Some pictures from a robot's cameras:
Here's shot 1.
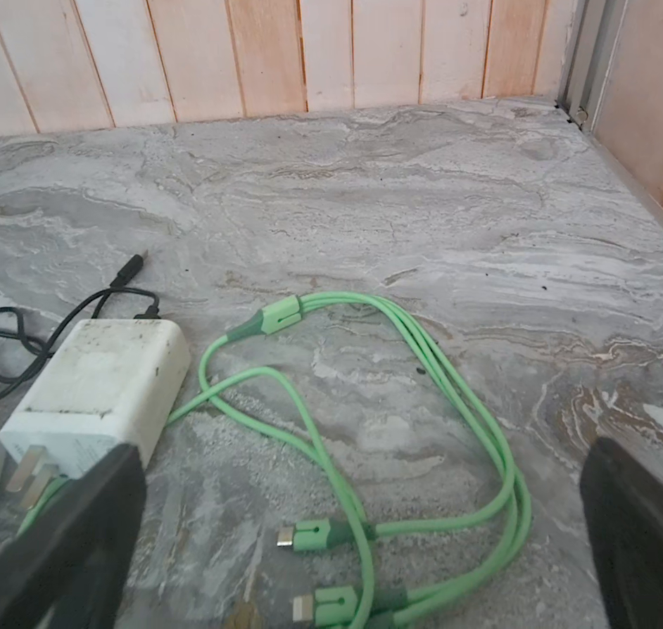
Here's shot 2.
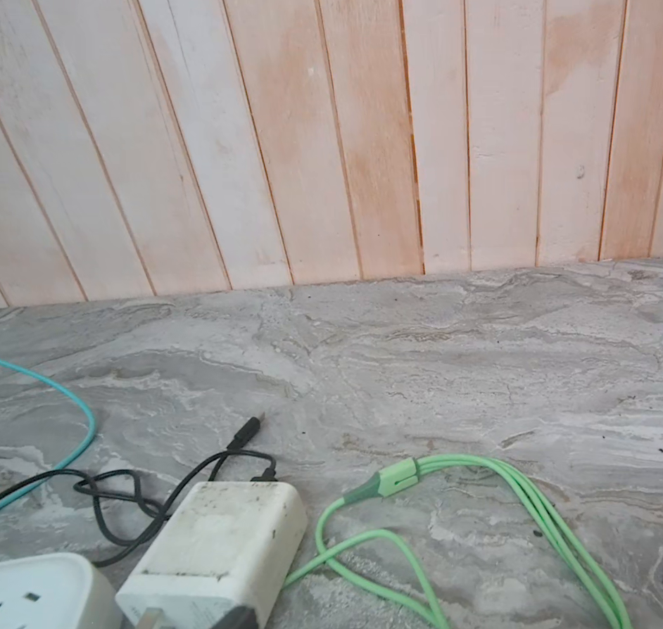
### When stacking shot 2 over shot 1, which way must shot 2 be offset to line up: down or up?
Up

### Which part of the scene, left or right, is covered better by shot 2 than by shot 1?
Left

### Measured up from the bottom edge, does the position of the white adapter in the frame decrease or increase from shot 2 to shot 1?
Increase

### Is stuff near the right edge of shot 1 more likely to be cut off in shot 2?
Yes

